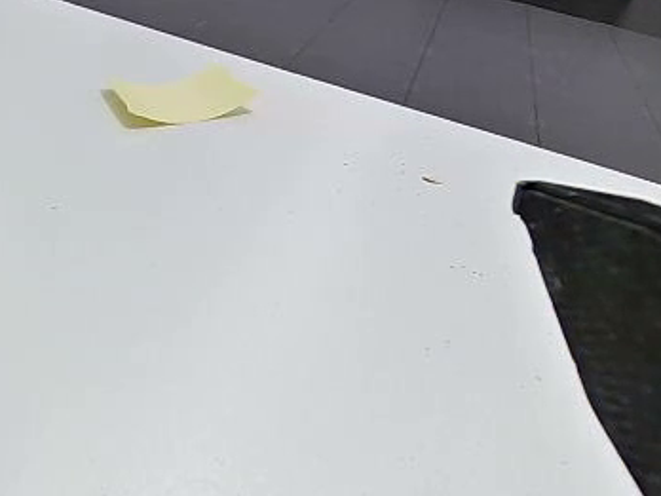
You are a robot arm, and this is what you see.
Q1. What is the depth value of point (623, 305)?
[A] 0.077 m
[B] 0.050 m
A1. A

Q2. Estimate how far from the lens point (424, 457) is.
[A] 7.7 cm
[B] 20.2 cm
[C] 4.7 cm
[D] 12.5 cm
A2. B

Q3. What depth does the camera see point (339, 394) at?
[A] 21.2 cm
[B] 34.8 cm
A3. A

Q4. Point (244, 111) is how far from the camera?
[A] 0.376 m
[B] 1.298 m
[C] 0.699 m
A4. A

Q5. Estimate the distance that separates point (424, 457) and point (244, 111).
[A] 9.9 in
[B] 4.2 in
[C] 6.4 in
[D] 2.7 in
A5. A

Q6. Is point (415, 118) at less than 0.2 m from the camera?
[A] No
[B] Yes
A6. A

